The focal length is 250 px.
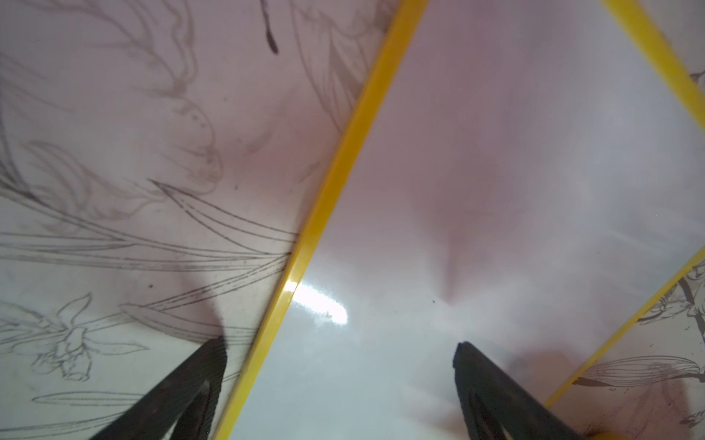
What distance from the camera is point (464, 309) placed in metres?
0.12

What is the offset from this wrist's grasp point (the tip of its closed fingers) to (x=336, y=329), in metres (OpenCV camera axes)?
(-0.002, -0.004, 0.013)

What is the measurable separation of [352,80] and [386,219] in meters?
0.04

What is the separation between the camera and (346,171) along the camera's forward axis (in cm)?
8.0

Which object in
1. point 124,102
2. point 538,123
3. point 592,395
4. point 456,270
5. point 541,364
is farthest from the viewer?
point 592,395

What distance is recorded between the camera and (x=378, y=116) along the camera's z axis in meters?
0.07

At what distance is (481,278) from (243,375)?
0.11 metres

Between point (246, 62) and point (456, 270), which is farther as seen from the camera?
point (456, 270)

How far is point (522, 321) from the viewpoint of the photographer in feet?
0.45

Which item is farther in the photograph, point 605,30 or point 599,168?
point 599,168

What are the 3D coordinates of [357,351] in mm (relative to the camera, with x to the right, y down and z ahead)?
(8, 60, 117)

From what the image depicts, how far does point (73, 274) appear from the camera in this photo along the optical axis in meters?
0.07

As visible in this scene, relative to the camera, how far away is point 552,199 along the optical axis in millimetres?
101

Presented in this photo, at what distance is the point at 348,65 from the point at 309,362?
0.11 metres

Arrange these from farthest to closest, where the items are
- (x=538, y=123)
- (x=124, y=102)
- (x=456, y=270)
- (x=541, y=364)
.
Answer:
(x=541, y=364) → (x=456, y=270) → (x=538, y=123) → (x=124, y=102)

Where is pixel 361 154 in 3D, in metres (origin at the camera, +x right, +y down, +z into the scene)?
(0.007, -0.018, 0.079)

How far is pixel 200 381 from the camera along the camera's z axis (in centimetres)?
7.9

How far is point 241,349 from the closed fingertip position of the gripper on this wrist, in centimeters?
4.2

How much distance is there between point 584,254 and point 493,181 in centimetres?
7.6

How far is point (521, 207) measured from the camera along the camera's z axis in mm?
100

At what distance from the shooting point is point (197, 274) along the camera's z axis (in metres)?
0.08

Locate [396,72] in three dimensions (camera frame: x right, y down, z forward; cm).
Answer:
(1.6, -3.9, 7.1)

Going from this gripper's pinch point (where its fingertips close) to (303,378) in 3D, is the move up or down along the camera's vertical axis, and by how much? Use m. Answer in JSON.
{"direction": "down", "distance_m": 0.022}

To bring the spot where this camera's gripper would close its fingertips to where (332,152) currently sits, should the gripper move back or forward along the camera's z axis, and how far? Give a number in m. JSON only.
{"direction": "back", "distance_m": 0.018}

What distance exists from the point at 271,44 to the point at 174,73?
0.081 ft

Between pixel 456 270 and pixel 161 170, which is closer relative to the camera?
pixel 161 170

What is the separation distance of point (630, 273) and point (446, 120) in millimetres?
153
